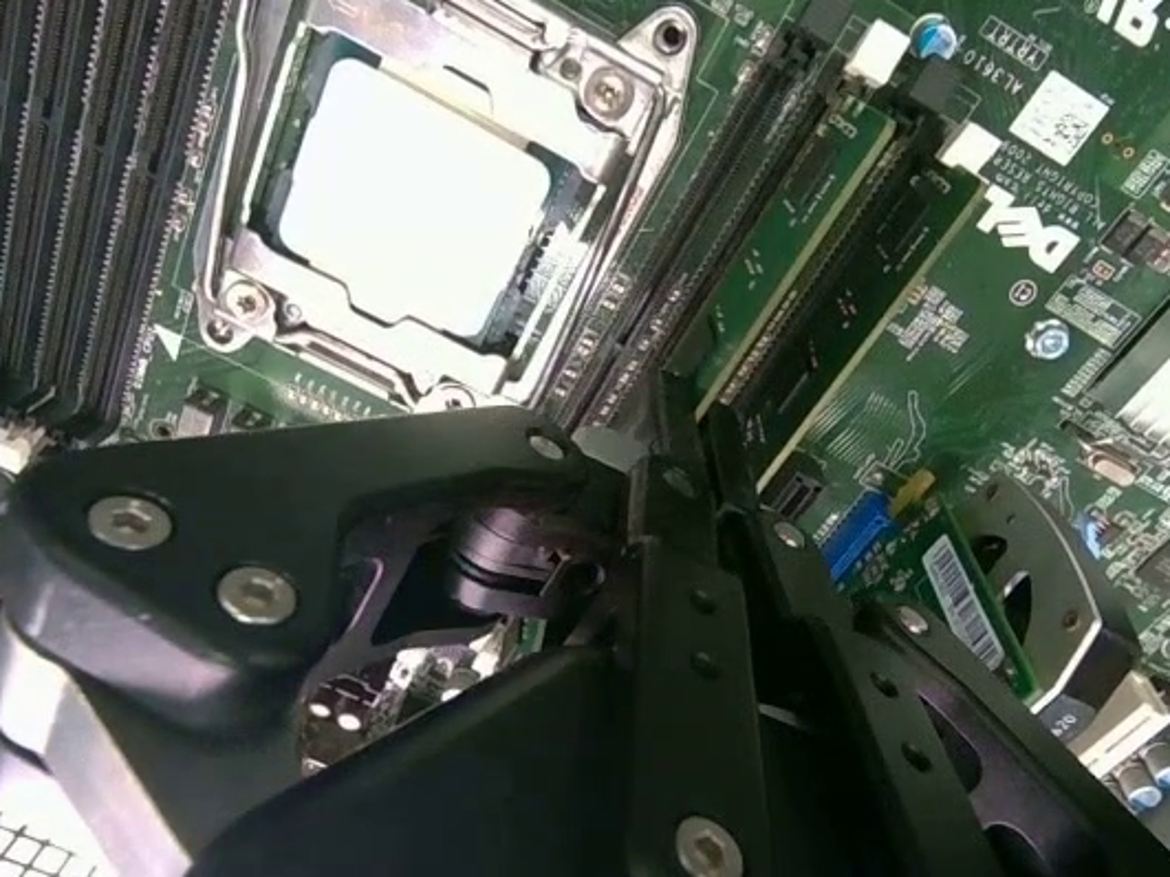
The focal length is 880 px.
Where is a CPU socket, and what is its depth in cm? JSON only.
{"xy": [450, 150], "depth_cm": 15.6}
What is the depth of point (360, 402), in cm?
19.2
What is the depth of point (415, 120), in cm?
15.4
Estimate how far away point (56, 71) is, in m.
0.159
